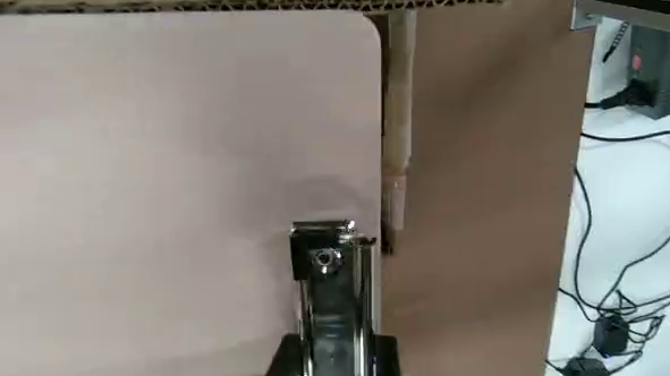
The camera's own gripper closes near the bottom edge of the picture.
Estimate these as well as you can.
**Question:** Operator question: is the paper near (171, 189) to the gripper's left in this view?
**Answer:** Yes.

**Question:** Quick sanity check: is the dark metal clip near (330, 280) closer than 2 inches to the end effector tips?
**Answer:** Yes.

